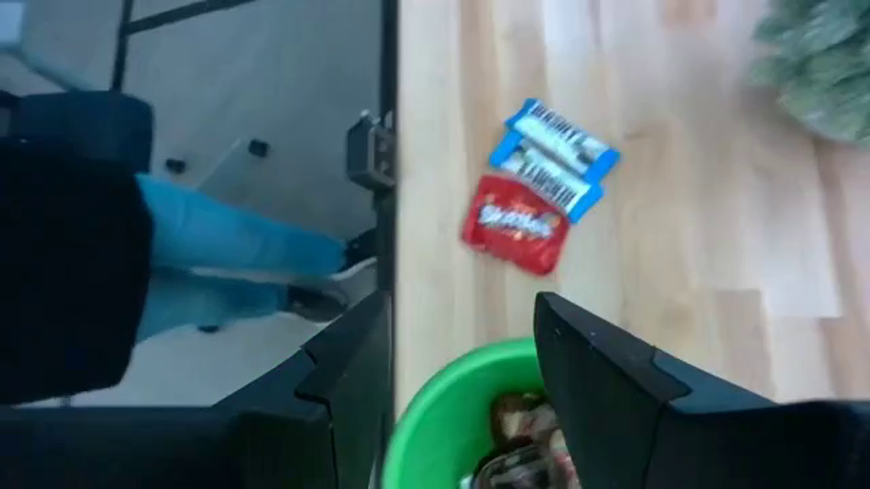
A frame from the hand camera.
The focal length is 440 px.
wrist view, how much up or down to line the jaws with the green bucket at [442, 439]? A rough figure will do.
Down: 15 centimetres.
The red candy sits on which side of the fingers, left or right?
Right.
Does the TCP fall short of the red candy after 10 centimetres along its heading?
Yes.
Forward distance along the gripper's axis, fingertips to the green bucket? A rough figure will do.
About 11 centimetres.
